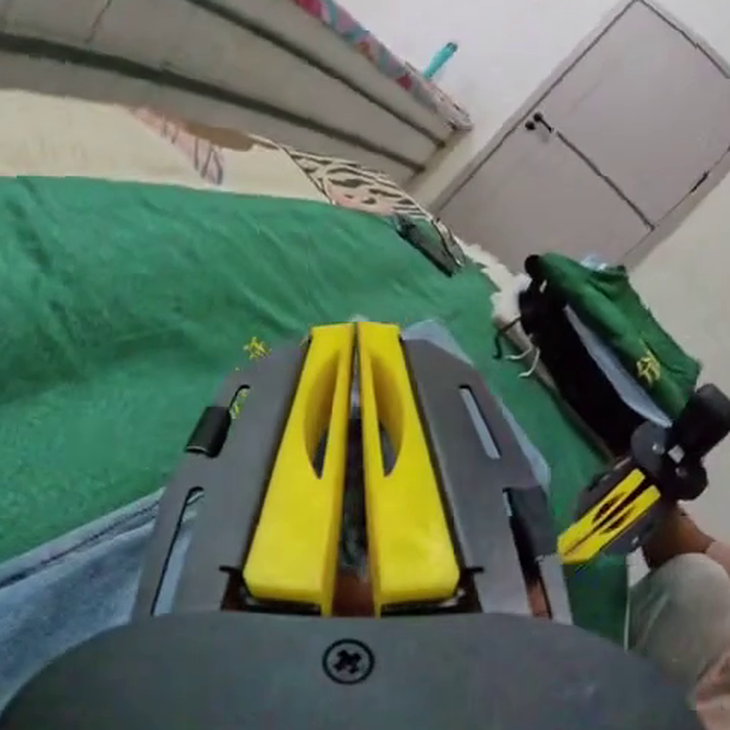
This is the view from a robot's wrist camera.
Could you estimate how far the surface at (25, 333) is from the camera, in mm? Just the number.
273

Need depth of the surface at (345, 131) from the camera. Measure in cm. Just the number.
204.2

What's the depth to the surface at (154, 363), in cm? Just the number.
35.8

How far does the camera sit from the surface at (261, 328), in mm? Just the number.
477

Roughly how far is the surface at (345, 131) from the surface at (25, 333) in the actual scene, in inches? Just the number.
84.6

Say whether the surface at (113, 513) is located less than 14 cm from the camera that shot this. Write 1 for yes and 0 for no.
0

